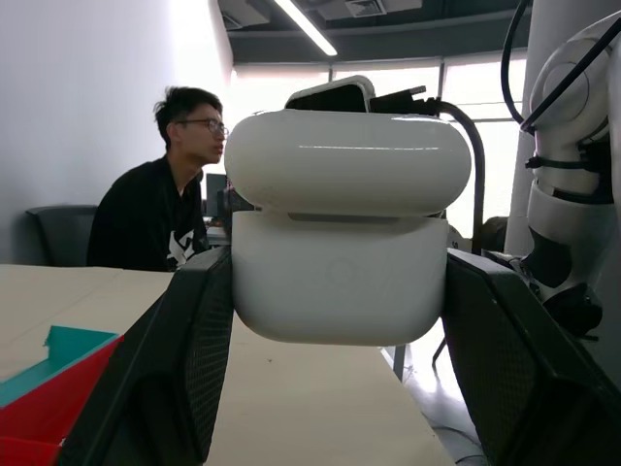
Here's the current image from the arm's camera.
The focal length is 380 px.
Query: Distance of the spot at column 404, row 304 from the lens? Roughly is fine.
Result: roughly 3 inches
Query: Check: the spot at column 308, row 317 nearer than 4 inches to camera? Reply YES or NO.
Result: YES
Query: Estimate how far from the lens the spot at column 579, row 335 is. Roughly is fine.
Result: roughly 14 inches
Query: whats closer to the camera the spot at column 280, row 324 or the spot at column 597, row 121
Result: the spot at column 280, row 324
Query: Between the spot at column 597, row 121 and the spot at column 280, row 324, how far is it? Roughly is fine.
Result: roughly 12 inches
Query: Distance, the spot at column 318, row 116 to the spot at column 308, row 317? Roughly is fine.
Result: roughly 2 inches
